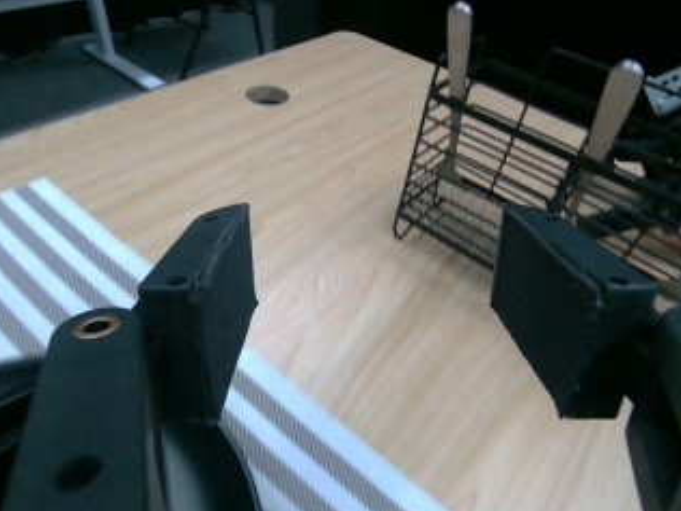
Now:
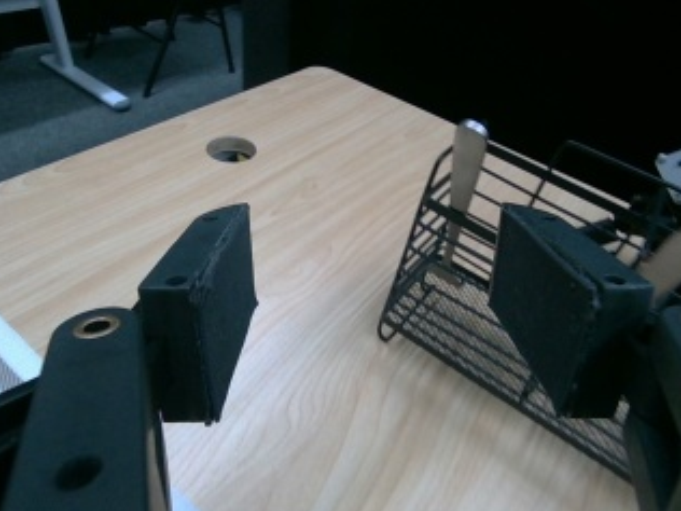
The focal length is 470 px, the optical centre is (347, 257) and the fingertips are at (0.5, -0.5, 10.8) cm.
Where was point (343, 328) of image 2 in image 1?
[363, 228]
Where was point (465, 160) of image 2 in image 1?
[457, 40]
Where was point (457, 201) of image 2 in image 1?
[455, 87]
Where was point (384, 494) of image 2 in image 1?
[396, 341]
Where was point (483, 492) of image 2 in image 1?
[479, 346]
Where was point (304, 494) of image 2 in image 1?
[329, 337]
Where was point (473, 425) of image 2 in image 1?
[473, 301]
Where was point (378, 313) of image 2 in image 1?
[393, 218]
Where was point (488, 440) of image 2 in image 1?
[486, 312]
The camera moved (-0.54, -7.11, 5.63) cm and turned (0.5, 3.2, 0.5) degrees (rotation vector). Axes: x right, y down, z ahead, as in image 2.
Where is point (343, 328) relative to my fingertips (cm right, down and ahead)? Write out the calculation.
In image 1: (363, 228)
Lens distortion: small
With the camera's turn undone = (363, 228) rotated by (-0.5, -3.2, -0.5) degrees = (337, 232)
Shift in y = 232 - 328 = -96 px
Pixels from centre = 232 - 257 = -25 px
Depth = (focal length × move down - pixels from centre × move ahead) / shift = (470 × (-7.11) - (-25) × 5.63) / (-96) = (-3341.7 - (-140.75)) / (-96) = -3200.95 / (-96) = 33.3 cm
Right of the camera = (x - centre x) × depth / focal length = (343 - 347) × 33.3 / 470 = -0.3 cm
Down from the camera = (y - centre y) × depth / focal length = (328 - 257) × 33.3 / 470 = 5.0 cm
Offset = (right, down, depth) - fingertips = (-0.3, 5.0, 33.3) - (0.5, -0.5, 10.8) = (-0.8, 5.5, 22.5) cm
Between the fingers? no
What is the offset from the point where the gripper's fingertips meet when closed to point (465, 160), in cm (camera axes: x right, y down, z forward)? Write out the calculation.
In image 1: (457, 40)
Lens distortion: small
With the camera's turn undone = (457, 40) rotated by (-0.5, -3.2, -0.5) degrees = (427, 47)
Shift in y = 47 - 160 = -113 px
Pixels from centre = 47 - 257 = -210 px
Depth = (focal length × move down - pixels from centre × move ahead) / shift = (470 × (-7.11) - (-210) × 5.63) / (-113) = (-3341.7 - (-1182.3)) / (-113) = -2159.4 / (-113) = 19.1 cm
Right of the camera = (x - centre x) × depth / focal length = (465 - 347) × 19.1 / 470 = 4.8 cm
Down from the camera = (y - centre y) × depth / focal length = (160 - 257) × 19.1 / 470 = -3.9 cm
Offset = (right, down, depth) - fingertips = (4.8, -3.9, 19.1) - (0.5, -0.5, 10.8) = (4.3, -3.4, 8.3) cm
Between the fingers? no
